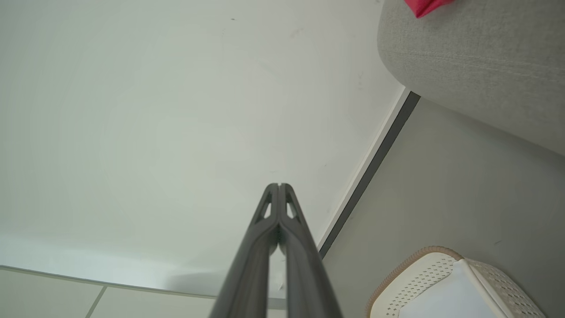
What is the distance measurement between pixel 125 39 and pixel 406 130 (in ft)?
2.75

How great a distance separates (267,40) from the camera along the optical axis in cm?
55.6

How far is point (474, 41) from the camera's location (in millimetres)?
190

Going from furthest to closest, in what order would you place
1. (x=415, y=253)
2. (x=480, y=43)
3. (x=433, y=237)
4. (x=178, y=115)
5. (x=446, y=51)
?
(x=178, y=115)
(x=433, y=237)
(x=415, y=253)
(x=446, y=51)
(x=480, y=43)

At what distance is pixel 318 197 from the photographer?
851 mm

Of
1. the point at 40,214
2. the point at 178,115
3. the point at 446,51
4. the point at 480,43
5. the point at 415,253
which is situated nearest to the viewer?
the point at 480,43

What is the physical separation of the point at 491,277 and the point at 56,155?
1121 millimetres

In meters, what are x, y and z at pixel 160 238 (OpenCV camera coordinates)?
(-0.506, 0.262, 0.910)

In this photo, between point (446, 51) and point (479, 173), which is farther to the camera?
point (479, 173)

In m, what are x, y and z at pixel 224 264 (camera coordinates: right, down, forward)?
(-0.267, 0.419, 1.034)

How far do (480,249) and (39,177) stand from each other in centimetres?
127.6

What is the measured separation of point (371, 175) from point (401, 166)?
0.424 ft

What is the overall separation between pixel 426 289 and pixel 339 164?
44.1 cm

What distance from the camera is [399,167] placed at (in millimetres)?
698

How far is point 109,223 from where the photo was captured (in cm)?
84.0

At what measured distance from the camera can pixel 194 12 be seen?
510 millimetres

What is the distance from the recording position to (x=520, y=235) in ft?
1.21

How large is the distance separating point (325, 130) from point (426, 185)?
13.00 inches

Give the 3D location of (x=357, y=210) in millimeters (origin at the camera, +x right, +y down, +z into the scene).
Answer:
(308, 138, 872)

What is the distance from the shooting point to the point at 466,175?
488 mm

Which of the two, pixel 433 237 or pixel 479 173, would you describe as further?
pixel 433 237

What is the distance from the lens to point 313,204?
2.843ft

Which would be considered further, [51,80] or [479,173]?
[51,80]
